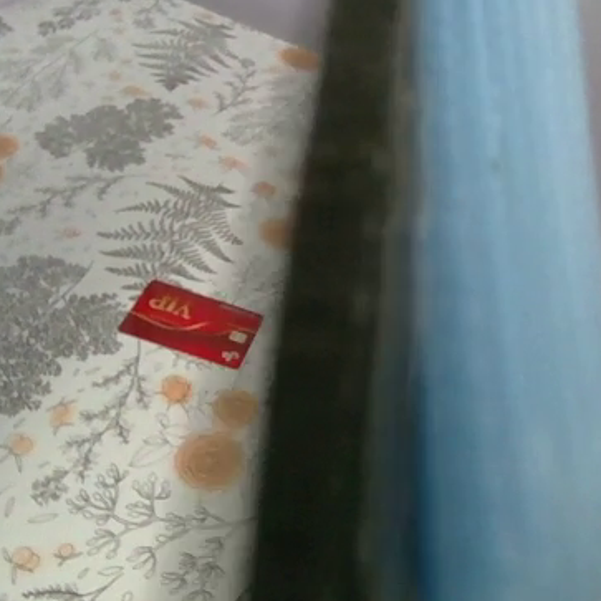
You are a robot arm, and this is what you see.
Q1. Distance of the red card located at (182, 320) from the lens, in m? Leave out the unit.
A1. 0.493

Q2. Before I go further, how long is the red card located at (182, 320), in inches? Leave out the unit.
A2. 3.3

